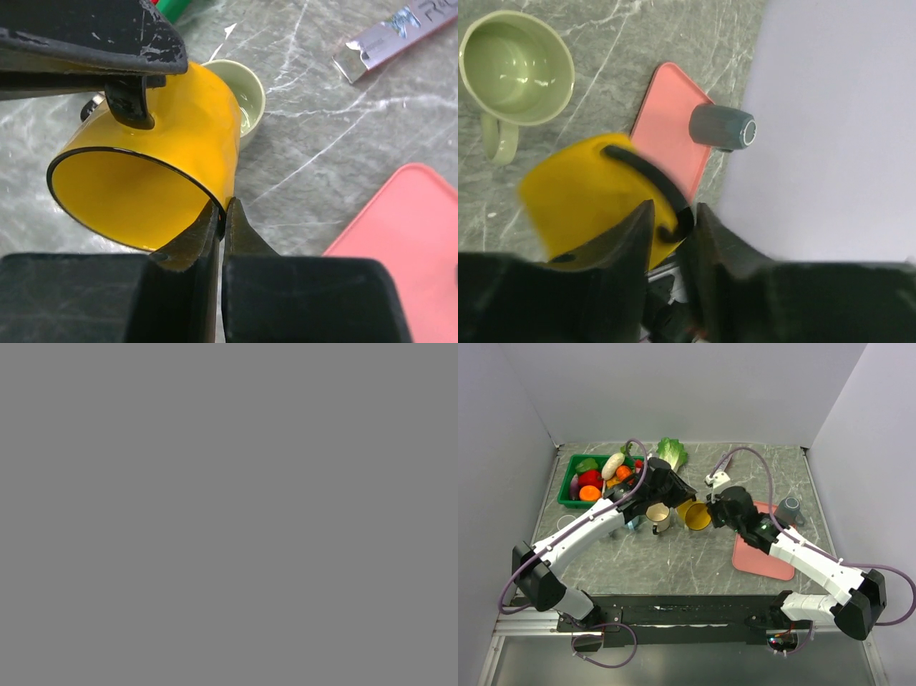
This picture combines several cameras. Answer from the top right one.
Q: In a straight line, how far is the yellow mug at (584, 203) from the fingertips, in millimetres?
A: 50
